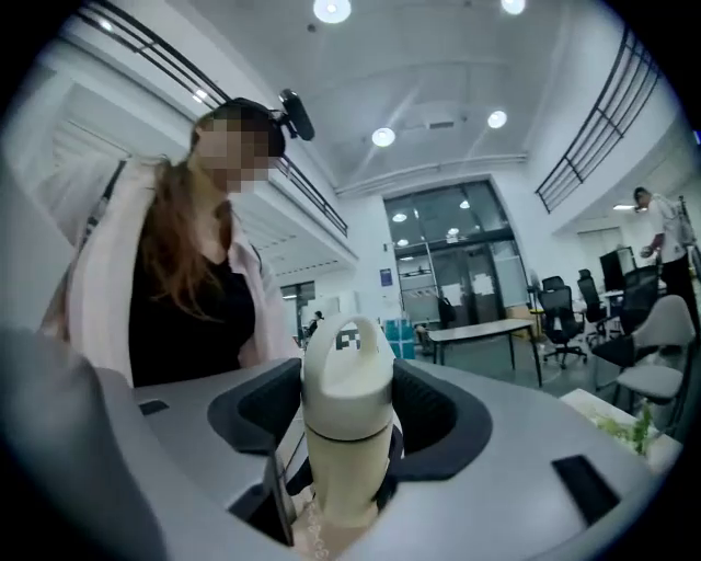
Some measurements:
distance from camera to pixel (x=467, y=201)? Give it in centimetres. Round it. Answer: About 406 centimetres
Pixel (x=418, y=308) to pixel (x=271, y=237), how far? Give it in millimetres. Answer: About 3717 millimetres
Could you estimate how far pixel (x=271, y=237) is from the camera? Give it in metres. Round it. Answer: About 2.92 metres
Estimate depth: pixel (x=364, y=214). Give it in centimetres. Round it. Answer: About 482 centimetres
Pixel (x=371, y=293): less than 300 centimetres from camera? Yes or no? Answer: No
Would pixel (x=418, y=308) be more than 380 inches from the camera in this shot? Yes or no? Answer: No
